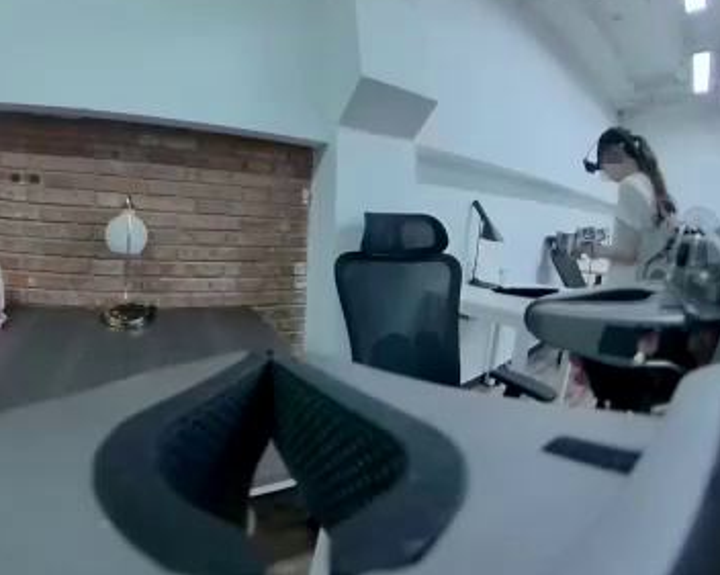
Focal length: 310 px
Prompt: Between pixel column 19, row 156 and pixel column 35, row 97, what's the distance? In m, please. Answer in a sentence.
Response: In the real scene, pixel column 19, row 156 and pixel column 35, row 97 are separated by 0.234 metres, point to point.

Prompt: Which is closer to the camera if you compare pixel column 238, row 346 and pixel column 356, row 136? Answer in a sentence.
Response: Weighing pixel column 238, row 346 against pixel column 356, row 136 for camera distance, the nearer is pixel column 238, row 346.

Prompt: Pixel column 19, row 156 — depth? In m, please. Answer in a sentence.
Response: Pixel column 19, row 156 sits 0.540 metres from the camera.

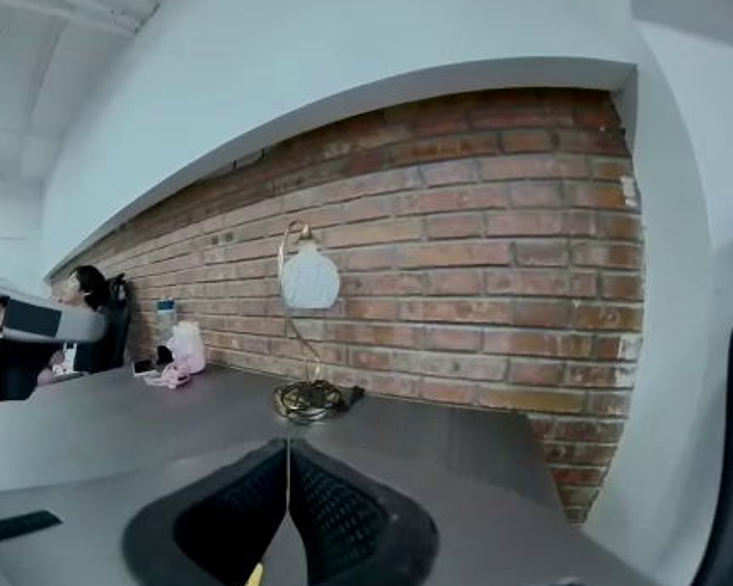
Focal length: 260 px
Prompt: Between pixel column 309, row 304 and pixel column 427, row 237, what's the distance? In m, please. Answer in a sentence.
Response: In the real scene, pixel column 309, row 304 and pixel column 427, row 237 are separated by 0.287 metres, point to point.

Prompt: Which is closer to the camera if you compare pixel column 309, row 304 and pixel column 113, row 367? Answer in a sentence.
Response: Weighing pixel column 309, row 304 against pixel column 113, row 367 for camera distance, the nearer is pixel column 309, row 304.

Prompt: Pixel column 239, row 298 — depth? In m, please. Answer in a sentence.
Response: Pixel column 239, row 298 sits 0.729 metres from the camera.

